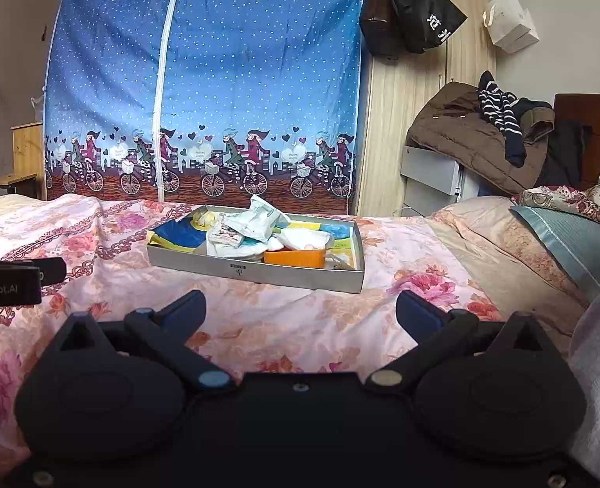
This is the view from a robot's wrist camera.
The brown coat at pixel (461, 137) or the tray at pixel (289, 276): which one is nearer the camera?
The tray.
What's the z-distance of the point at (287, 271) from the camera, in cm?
About 40.0 cm.
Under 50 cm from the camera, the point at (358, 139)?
No.
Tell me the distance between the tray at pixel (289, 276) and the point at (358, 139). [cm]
About 86.5 cm.
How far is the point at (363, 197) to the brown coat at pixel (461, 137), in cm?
About 51.9 cm.
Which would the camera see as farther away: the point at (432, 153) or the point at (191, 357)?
The point at (432, 153).
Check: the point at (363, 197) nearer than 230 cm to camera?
Yes.
